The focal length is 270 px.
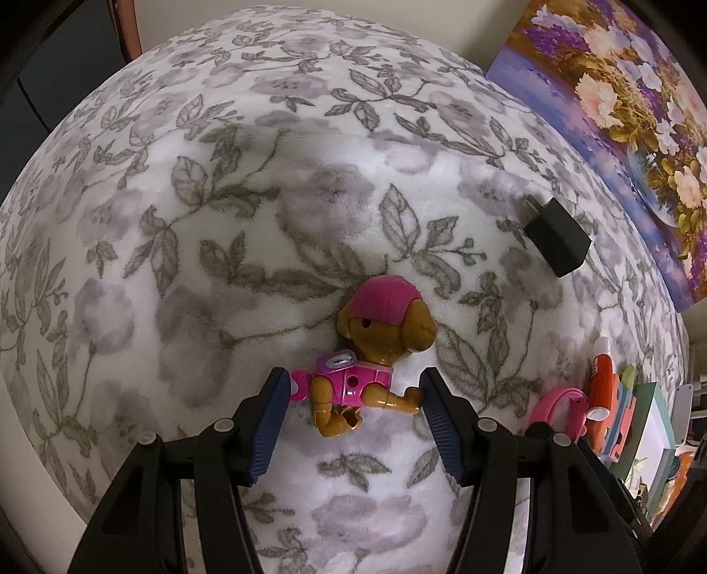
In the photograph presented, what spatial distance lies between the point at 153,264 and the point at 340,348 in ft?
0.405

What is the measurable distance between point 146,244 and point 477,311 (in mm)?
213

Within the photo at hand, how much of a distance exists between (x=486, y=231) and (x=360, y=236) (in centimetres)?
9.3

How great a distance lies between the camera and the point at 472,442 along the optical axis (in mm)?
70

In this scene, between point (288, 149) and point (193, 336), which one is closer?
point (193, 336)

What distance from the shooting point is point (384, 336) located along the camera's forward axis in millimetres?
113

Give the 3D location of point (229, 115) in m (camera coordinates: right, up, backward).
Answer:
(-0.101, 0.155, -0.167)

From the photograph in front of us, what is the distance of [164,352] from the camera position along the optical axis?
12.2cm

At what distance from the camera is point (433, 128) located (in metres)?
0.192

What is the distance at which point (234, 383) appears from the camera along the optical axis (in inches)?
4.95

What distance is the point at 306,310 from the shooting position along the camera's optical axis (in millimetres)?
141

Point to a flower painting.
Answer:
(619,111)

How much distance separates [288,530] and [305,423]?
0.227 feet

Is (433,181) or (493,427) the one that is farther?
(433,181)

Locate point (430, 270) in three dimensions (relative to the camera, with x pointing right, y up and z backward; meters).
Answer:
(0.047, 0.020, -0.157)

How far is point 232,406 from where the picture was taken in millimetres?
123

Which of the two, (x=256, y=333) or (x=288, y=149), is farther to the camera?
(x=288, y=149)

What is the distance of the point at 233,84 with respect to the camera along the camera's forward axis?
7.02 inches
